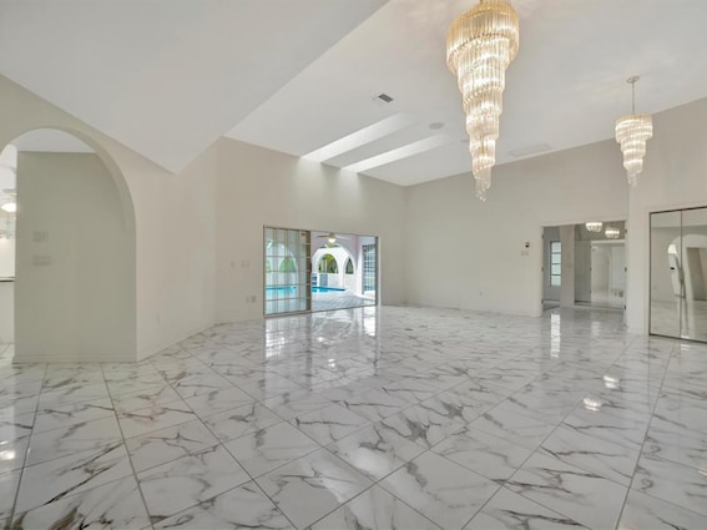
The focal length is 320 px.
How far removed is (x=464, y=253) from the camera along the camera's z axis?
889 centimetres

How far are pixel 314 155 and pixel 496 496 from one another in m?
7.45

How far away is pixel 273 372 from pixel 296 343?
138 centimetres

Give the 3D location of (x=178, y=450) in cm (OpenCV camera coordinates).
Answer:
(-113, 121, 209)

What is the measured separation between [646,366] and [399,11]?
496 cm

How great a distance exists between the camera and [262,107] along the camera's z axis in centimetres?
522

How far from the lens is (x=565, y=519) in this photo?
147 cm

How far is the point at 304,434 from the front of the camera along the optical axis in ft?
7.44

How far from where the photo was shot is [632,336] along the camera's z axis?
540 cm

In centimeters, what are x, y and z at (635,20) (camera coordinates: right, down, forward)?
(294, -255, 323)

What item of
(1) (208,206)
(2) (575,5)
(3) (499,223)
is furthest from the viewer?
(3) (499,223)

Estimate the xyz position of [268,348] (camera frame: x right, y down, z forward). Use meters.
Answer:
(-1.24, 1.23, 4.69)

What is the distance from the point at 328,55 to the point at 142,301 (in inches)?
153

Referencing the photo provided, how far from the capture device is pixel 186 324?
5.30m

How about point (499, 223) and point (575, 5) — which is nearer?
point (575, 5)

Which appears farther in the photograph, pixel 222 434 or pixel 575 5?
pixel 575 5

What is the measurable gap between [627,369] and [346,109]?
5266 mm

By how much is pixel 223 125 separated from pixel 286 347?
307 centimetres

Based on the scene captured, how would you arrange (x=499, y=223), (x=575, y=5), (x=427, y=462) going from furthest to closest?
(x=499, y=223)
(x=575, y=5)
(x=427, y=462)

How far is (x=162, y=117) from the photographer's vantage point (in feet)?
10.3

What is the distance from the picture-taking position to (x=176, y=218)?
498 cm

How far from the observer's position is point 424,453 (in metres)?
2.02
